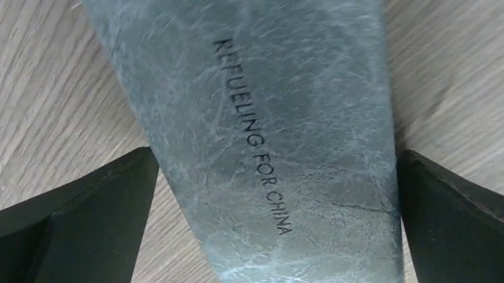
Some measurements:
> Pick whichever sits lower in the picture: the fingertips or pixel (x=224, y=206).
Pixel (x=224, y=206).
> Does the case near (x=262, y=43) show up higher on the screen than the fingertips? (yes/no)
Yes.
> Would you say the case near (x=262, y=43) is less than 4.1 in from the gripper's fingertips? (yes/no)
Yes.
